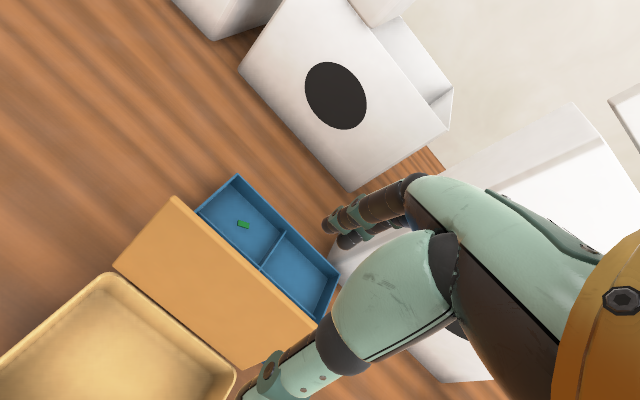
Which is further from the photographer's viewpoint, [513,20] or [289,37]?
[513,20]

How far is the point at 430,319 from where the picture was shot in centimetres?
7.3

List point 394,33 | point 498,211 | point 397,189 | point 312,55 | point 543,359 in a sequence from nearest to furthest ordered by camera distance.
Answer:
point 543,359 → point 498,211 → point 397,189 → point 312,55 → point 394,33

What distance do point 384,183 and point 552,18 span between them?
4.575 feet

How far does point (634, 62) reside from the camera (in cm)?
138.4

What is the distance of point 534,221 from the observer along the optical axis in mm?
67

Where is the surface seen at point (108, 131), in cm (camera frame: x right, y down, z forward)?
(-23.0, -7.5, 33.4)

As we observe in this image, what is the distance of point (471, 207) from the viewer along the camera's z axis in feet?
0.258

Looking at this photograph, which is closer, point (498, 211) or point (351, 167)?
point (498, 211)

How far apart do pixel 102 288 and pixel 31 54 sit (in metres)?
0.258

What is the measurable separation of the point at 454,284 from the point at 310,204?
434mm

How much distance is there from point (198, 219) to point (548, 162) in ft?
0.946

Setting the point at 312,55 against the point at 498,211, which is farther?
the point at 312,55

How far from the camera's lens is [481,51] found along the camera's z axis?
156.0 centimetres

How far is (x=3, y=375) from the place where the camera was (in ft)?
0.683

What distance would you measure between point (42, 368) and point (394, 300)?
0.282m

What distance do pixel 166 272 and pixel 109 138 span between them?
197 millimetres

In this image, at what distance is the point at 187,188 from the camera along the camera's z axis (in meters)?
0.366

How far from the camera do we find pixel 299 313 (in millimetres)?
215

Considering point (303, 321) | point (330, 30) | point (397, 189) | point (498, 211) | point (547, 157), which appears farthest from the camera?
point (330, 30)

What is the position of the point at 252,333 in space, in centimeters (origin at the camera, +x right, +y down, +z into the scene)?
(-5.2, 10.3, 23.6)

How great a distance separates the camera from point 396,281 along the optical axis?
7.5 cm

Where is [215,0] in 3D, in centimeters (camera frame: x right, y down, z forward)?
(-16.0, -30.5, 46.9)
